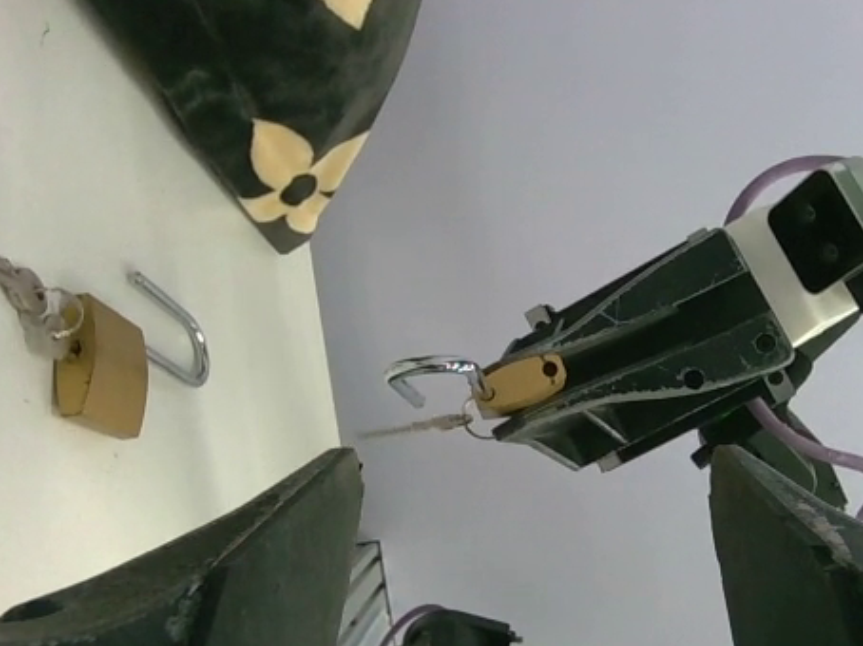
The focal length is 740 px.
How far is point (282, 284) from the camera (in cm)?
61.4
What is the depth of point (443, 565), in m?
0.779
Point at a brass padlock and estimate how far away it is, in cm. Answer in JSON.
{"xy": [103, 369], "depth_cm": 32.1}
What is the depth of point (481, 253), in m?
0.770
